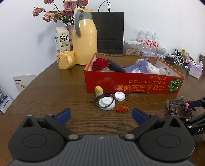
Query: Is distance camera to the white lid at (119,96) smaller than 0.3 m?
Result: yes
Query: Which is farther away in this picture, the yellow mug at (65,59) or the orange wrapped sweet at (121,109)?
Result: The yellow mug, by depth.
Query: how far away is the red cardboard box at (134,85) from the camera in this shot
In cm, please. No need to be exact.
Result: The camera is 26 cm from the red cardboard box at (134,85).
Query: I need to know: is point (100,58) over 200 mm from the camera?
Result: yes
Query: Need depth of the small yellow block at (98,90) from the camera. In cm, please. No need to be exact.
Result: Its depth is about 24 cm.
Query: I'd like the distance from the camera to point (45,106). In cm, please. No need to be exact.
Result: Point (45,106) sits about 23 cm away.
